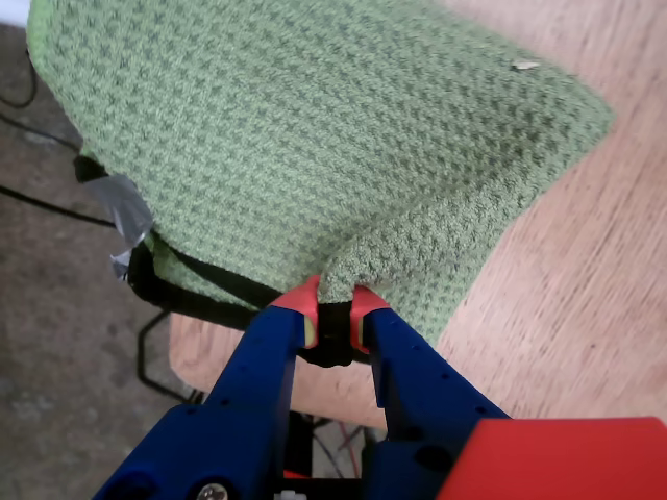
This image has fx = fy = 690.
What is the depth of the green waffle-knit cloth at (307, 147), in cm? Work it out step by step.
Physical size ≈ 14.2 cm
Endpoints: (58, 98), (538, 194)
Apparent size = √((538 - 58)² + (194 - 98)²) = 490 px
Distance from the camera = focal length × physical size / apparent size = 690 × 14.2 / 490 = 20.0 cm
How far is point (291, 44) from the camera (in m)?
0.198
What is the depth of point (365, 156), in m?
0.208
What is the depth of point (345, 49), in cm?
20.0
